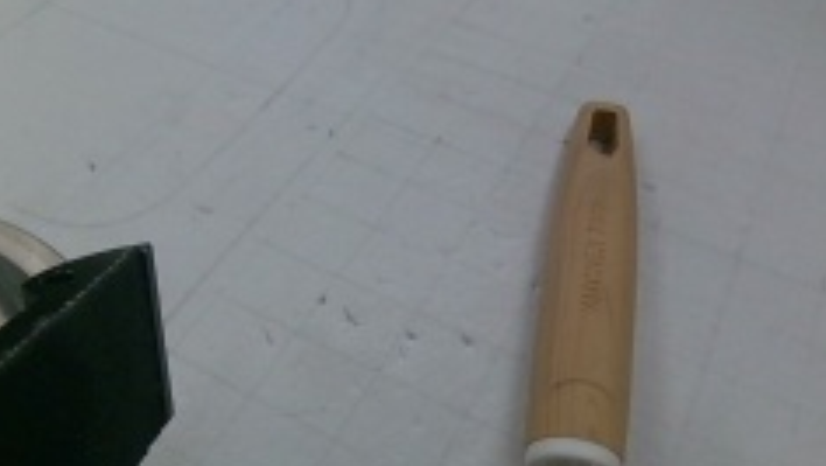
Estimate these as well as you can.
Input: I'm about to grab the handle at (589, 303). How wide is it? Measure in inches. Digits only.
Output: 0.9
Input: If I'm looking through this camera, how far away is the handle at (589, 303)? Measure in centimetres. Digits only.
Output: 18.0
